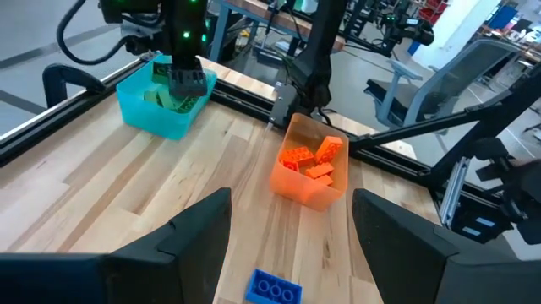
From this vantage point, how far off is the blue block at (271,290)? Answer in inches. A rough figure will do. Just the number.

13

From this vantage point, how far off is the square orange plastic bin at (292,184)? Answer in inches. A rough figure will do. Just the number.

18

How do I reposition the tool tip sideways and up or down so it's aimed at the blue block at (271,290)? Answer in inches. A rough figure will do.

0 left; 9 down

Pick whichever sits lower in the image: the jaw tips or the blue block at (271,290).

the blue block at (271,290)

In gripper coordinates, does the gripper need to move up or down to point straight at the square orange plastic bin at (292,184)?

down

